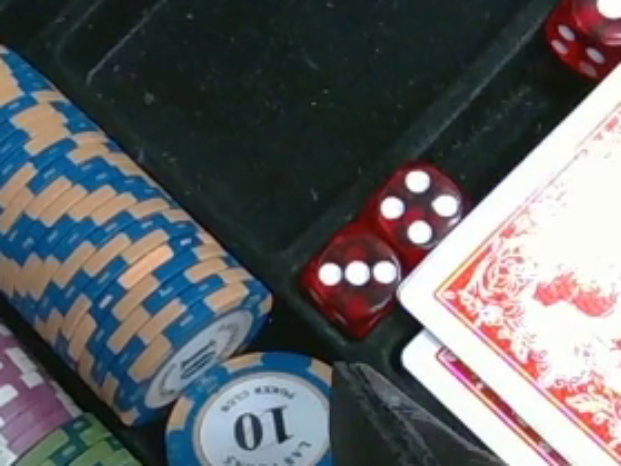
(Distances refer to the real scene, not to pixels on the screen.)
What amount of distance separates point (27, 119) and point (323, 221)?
64 millimetres

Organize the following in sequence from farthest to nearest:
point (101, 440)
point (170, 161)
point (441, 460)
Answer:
point (170, 161) → point (101, 440) → point (441, 460)

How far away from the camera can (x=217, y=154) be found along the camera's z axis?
21.7 cm

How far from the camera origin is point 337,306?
0.639 feet

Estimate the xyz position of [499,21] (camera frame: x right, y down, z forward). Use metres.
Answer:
(0.040, -0.046, 0.219)

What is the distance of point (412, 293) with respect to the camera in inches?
7.54

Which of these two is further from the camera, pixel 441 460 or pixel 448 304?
pixel 448 304

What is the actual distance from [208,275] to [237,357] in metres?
0.028

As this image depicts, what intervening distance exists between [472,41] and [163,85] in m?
0.069

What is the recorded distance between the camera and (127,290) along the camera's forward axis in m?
0.176

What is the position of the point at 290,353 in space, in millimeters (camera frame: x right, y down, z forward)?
(-5, 24, 196)

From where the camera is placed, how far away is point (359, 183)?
206mm

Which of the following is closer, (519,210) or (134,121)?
(519,210)

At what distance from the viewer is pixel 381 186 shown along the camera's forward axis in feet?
0.654

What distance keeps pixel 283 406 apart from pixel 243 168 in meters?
0.055

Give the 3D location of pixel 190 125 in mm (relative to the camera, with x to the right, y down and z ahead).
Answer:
(-28, -24, 219)

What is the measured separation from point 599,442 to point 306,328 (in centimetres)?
5.8

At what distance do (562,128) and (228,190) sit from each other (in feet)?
0.227

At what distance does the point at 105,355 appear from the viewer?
6.97 inches

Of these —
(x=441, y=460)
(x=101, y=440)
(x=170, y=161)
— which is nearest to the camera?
(x=441, y=460)

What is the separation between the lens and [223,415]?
19.2 centimetres

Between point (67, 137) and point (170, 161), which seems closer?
point (67, 137)

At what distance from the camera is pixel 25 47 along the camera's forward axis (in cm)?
20.7
